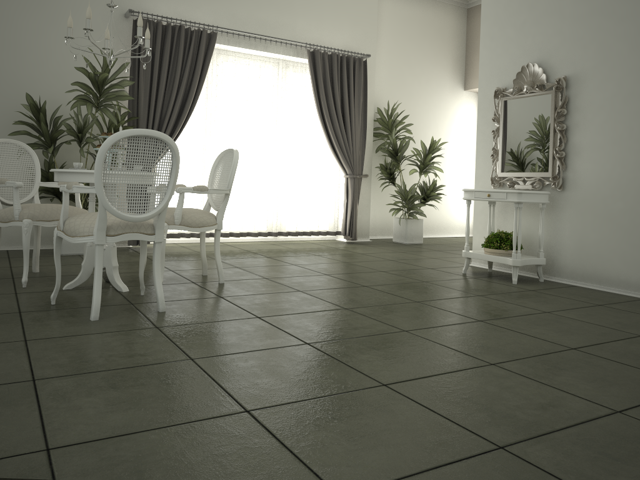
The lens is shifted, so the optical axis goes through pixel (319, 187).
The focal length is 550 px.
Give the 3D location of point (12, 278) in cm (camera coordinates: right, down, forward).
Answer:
(-232, 68, 416)

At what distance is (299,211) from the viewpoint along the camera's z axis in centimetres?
737

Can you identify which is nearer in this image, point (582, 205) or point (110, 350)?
point (110, 350)

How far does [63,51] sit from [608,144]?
18.0 feet

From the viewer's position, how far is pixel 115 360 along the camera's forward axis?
7.74ft

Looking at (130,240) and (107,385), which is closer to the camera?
(107,385)

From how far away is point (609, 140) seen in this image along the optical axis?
458 centimetres

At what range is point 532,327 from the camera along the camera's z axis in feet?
10.5

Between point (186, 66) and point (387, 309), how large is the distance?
4.10 m

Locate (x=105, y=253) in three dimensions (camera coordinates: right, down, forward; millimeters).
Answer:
(-1512, 463, 3898)

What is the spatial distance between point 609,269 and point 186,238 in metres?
4.74

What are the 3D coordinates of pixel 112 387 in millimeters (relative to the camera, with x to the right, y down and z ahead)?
(-771, 744, 2053)

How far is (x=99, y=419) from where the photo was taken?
178 centimetres

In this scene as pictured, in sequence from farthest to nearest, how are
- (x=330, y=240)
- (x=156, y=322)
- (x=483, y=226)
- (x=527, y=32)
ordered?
(x=330, y=240) > (x=483, y=226) > (x=527, y=32) > (x=156, y=322)

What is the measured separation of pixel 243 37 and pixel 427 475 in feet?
20.6

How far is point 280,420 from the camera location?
182 centimetres

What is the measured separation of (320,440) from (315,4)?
265 inches

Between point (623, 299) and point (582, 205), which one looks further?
point (582, 205)

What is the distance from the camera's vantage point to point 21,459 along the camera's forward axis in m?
1.51

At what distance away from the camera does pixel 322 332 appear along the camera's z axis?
2.93m

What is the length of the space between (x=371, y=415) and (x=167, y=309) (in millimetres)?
1830

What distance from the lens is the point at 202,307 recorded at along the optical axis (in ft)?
11.3

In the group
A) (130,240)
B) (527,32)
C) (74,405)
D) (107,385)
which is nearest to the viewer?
(74,405)
